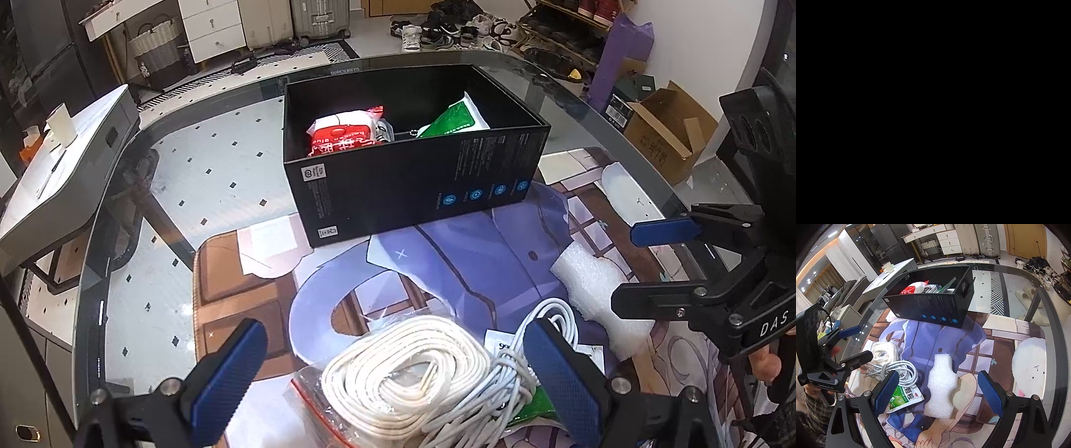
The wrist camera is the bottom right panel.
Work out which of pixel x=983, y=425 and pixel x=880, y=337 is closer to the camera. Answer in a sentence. Pixel x=983, y=425 is closer to the camera.
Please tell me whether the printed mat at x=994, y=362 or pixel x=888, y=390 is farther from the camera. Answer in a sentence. That's the printed mat at x=994, y=362.
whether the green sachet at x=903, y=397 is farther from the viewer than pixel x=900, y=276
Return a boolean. false
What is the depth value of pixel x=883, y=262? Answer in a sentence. I'd estimate 173.3 cm.
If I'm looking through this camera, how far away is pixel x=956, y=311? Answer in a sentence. The depth is 15.4 cm.
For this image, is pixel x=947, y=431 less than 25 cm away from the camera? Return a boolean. true
